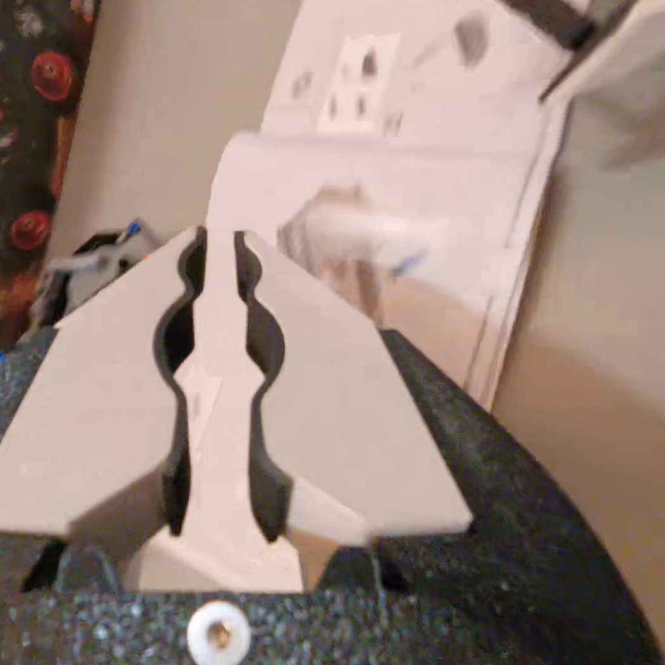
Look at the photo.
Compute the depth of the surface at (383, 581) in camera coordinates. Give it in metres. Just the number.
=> 0.067
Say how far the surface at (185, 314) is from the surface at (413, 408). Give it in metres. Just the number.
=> 0.047
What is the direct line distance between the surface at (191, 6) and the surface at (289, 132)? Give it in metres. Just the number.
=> 0.125
